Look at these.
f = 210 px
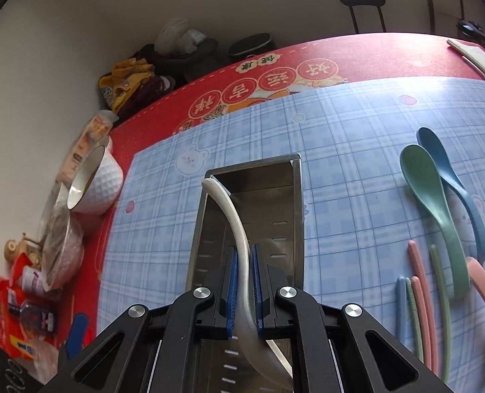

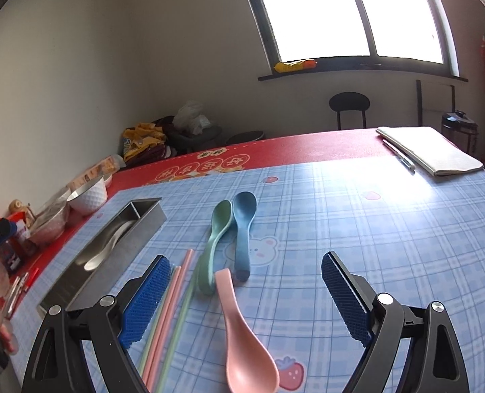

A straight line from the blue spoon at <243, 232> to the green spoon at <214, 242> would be 3.5 centimetres long.
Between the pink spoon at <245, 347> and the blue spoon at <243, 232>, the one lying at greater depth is the blue spoon.
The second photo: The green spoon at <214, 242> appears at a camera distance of 23.6 centimetres.
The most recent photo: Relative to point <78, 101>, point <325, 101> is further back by 33.9 centimetres.
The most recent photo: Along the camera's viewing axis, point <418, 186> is 23.5 centimetres out.
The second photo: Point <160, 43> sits 107.7 centimetres from the camera.
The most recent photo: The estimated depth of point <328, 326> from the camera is 13.4 centimetres.
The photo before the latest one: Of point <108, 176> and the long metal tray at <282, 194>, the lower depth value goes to the long metal tray at <282, 194>.
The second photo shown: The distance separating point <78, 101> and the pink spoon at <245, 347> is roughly 120.5 centimetres.
